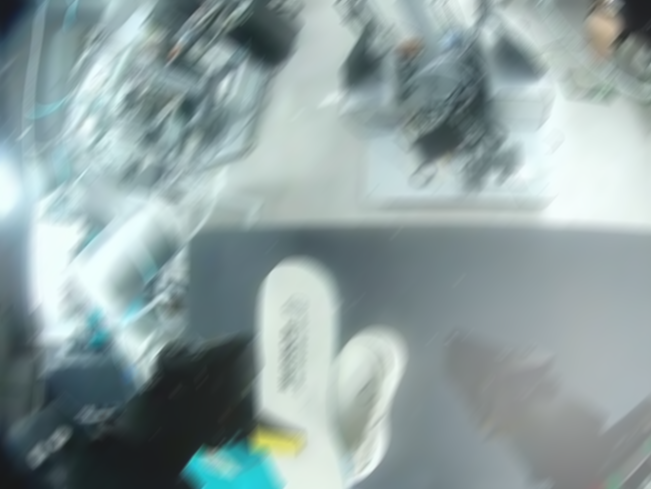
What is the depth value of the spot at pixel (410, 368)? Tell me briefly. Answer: Maybe 29.1 cm.
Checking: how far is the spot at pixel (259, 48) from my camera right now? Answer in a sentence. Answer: It's about 151.1 cm away.
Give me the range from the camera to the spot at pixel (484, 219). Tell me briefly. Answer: Close to 83.5 cm.
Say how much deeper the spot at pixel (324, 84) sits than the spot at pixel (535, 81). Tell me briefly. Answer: About 87.8 cm further away.
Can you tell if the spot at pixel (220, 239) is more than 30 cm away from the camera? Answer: Yes.
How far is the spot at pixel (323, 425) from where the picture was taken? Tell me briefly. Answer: 15.5 cm, roughly.
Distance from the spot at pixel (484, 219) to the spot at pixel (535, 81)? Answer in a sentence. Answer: That's roughly 56.0 cm.
